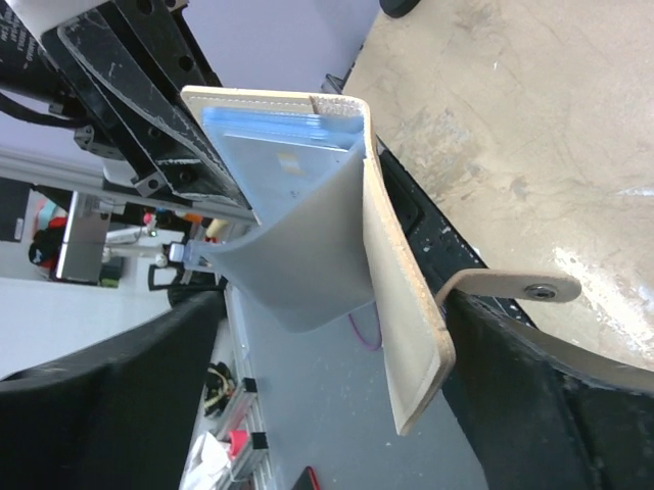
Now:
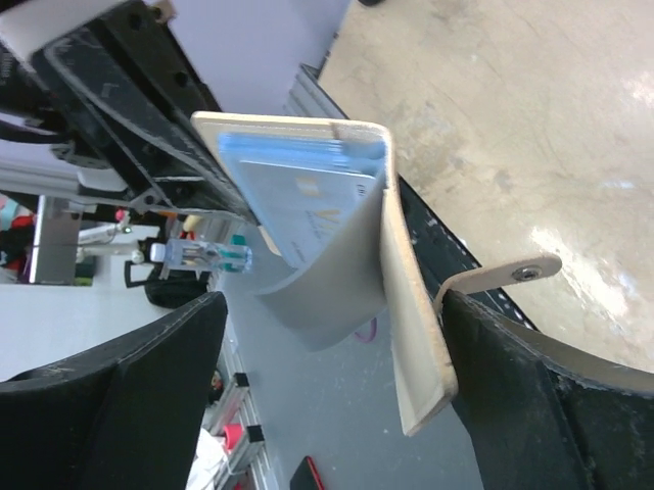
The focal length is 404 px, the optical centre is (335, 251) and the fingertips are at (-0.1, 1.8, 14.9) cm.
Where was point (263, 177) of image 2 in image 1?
[246, 152]
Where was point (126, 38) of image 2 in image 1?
[135, 21]
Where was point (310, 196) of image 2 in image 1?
[292, 174]
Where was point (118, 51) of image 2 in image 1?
[126, 33]
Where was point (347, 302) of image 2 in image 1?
[332, 278]
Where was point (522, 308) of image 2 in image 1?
[533, 319]
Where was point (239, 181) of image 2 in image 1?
[225, 157]
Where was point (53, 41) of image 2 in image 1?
[66, 21]
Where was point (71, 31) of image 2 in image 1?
[83, 12]
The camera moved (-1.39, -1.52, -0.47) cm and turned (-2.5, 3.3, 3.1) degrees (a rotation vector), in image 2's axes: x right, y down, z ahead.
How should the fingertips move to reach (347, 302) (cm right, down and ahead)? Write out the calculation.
Match in image 1: (332, 278)
Lens distortion: small
Corrected for the turn = (332, 278) rotated by (2.5, -3.3, -3.1) degrees = (310, 261)
Disparity in y = 261 - 302 = -41 px
Pixels from centre = 261 - 251 = 10 px
Depth = (focal length · move down - pixels from centre · move ahead) / disparity = (404 · (-1.52) - 10 · (-0.47)) / (-41) = (-614.08 - (-4.7)) / (-41) = -609.38 / (-41) = 14.9 cm
Right of the camera = (x - centre x) · depth / focal length = (347 - 335) · 14.9 / 404 = 0.4 cm
Down from the camera = (y - centre y) · depth / focal length = (302 - 251) · 14.9 / 404 = 1.9 cm
From the fingertips = (right, down, depth) - fingertips = (0.4, 1.9, 14.9) - (-0.1, 1.8, 14.9) = (0.5, 0.1, 0.0) cm
Would closing now pinch that exact spot? yes
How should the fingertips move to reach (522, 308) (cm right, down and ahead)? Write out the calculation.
Match in image 1: (533, 319)
Lens distortion: small
Corrected for the turn = (533, 319) rotated by (2.5, -3.3, -3.1) degrees = (507, 290)
Disparity in y = 290 - 308 = -18 px
Pixels from centre = 290 - 251 = 39 px
Depth = (focal length · move down - pixels from centre · move ahead) / disparity = (404 · (-1.52) - 39 · (-0.47)) / (-18) = (-614.08 - (-18.33)) / (-18) = -595.75 / (-18) = 33.1 cm
Right of the camera ≈ 15.5 cm
Down from the camera ≈ 4.8 cm
From the fingertips = (right, down, depth) - fingertips = (15.5, 4.8, 33.1) - (-0.1, 1.8, 14.9) = (15.6, 3.0, 18.2) cm
Would closing now pinch that exact spot? no
